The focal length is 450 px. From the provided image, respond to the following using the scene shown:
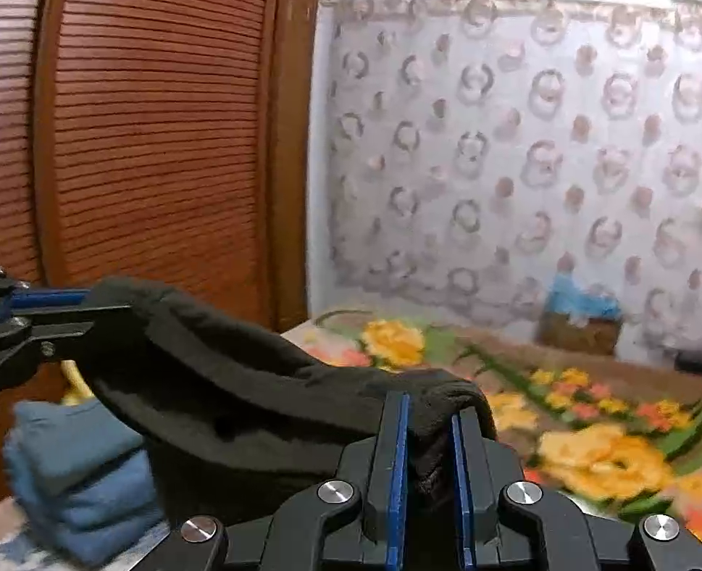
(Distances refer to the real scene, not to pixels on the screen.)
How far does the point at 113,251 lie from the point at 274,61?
0.68 metres

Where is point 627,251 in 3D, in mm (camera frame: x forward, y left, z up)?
(1765, -1212, 163)

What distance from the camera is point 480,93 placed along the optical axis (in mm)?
1921

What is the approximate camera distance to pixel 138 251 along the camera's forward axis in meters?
0.93

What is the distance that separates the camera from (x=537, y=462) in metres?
0.83

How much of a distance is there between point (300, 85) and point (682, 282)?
1772 mm

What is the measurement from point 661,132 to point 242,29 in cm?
169.7

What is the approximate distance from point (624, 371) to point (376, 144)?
62.44 inches

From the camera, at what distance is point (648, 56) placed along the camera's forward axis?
4.915 feet

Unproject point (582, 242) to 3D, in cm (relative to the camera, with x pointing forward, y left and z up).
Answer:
(186.1, -102.9, 20.1)

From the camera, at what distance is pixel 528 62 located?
177.7cm

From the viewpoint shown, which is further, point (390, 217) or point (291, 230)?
point (390, 217)

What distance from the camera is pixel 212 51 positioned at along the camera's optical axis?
97.3 cm

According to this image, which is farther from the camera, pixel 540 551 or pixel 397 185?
pixel 397 185

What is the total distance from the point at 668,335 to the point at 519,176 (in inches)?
40.34

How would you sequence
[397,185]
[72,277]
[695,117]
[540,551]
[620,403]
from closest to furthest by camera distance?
[540,551]
[72,277]
[620,403]
[695,117]
[397,185]

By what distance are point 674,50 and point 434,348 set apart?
1.66 m

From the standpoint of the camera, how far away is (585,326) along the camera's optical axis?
1.67 m

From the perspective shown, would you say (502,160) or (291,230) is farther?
(502,160)

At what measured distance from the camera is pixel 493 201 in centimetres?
201.8

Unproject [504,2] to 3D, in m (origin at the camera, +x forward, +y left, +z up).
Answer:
(1.744, -0.654, 1.325)

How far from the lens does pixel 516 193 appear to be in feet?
6.43

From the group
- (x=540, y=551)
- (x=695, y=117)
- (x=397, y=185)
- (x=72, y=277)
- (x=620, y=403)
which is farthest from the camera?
(x=397, y=185)
